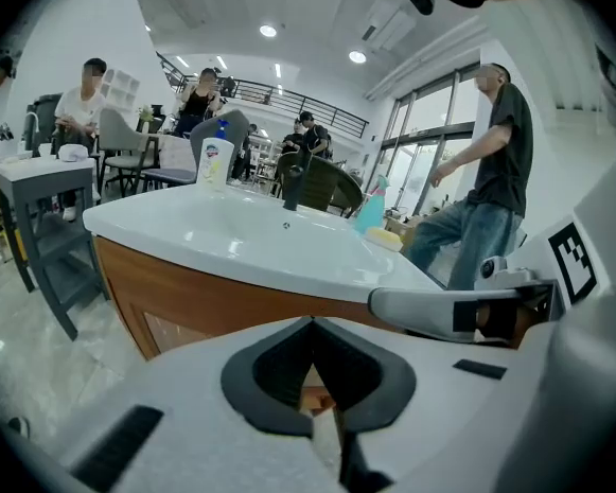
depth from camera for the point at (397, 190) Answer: 3.634 m
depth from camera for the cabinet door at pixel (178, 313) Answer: 0.182 m
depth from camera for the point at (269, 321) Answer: 0.202 m
